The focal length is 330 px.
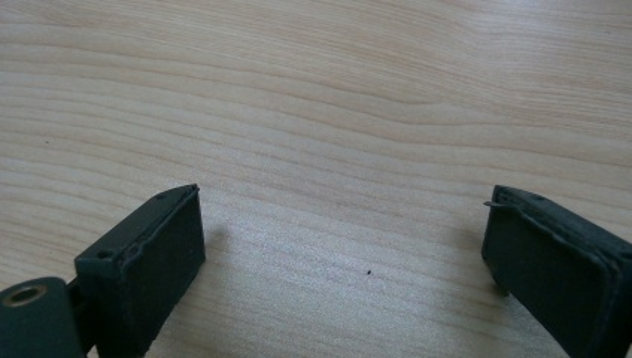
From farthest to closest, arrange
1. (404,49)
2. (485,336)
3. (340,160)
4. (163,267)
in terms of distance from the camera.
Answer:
(404,49) → (340,160) → (485,336) → (163,267)

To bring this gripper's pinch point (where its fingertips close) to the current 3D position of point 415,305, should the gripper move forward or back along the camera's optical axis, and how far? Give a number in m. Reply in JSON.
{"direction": "back", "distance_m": 0.020}

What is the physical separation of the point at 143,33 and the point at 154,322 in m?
0.133

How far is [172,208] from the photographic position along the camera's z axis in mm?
72

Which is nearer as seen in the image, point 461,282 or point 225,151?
point 461,282

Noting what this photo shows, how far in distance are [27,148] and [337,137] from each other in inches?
4.45

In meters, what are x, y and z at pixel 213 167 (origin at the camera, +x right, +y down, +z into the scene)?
(-0.036, -0.004, 0.113)

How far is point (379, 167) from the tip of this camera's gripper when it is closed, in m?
0.017

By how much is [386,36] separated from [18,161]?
0.152 meters

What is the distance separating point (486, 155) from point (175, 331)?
116 millimetres

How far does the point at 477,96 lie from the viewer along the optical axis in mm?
129

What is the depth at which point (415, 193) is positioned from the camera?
0.109 meters

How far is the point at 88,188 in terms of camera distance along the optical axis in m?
0.110

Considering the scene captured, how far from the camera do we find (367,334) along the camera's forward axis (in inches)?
3.51

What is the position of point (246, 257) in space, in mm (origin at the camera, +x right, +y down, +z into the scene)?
(-21, 24, 99)

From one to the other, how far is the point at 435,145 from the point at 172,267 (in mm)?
94

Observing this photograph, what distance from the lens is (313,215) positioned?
10.5 cm

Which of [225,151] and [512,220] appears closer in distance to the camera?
[512,220]

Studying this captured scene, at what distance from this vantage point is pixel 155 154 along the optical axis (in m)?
0.116

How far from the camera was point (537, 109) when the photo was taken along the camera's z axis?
0.413 feet

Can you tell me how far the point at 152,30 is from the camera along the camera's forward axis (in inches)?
5.78

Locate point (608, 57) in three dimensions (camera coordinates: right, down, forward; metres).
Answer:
(0.127, -0.052, 0.139)

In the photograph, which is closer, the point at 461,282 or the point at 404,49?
the point at 461,282

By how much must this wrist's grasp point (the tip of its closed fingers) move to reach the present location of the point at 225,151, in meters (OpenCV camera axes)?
(-0.041, -0.016, 0.004)

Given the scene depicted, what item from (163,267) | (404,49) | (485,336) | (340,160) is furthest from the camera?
(404,49)

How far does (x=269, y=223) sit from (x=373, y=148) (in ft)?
0.150

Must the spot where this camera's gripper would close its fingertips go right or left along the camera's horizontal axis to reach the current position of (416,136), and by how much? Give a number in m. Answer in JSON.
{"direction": "right", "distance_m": 0.029}
